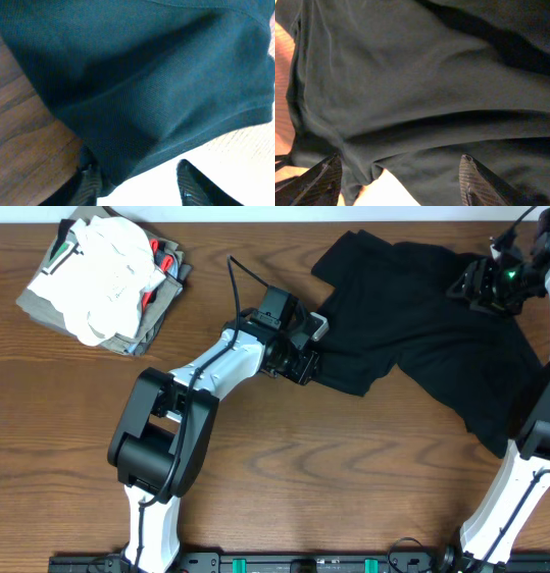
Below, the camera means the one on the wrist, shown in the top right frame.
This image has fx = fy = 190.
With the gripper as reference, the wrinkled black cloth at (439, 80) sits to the right.
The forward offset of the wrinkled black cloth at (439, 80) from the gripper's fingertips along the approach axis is 11.9 centimetres.
